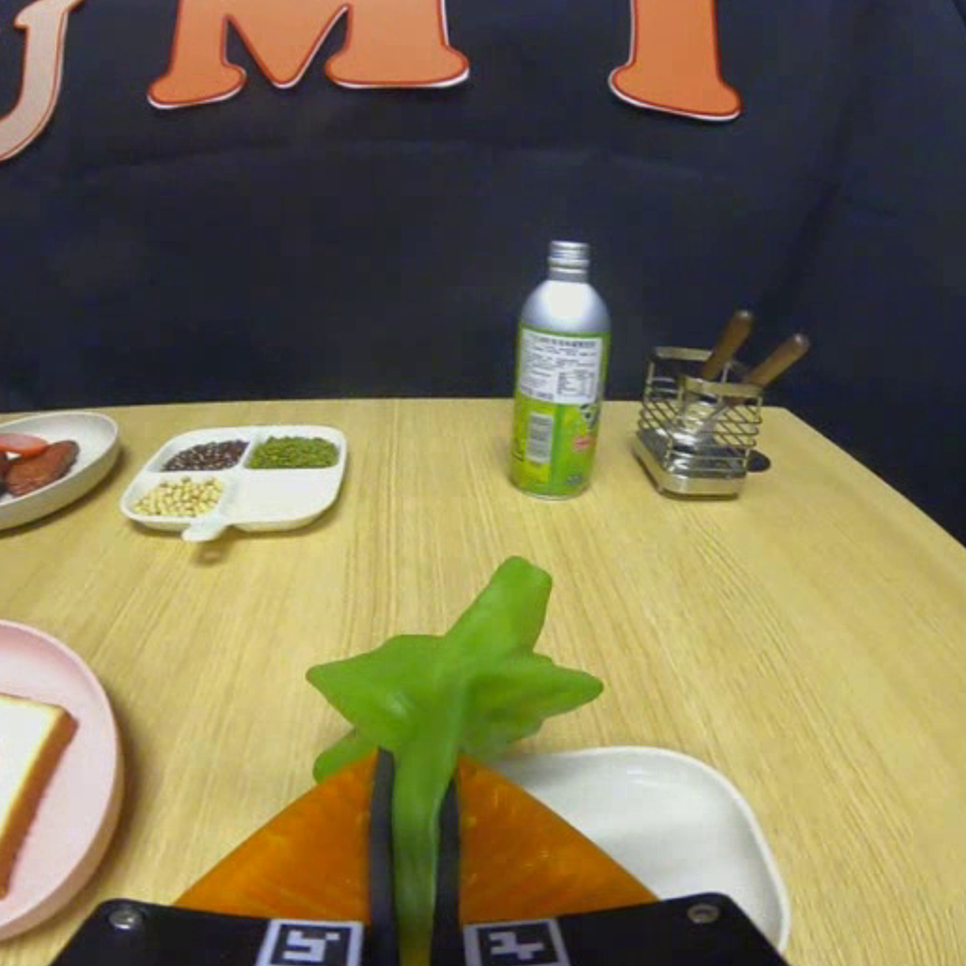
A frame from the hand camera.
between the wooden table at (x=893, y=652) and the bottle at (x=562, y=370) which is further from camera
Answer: The bottle
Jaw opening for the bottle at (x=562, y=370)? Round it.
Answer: Approximately 6 centimetres
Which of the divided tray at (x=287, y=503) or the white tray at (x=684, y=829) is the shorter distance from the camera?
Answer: The white tray
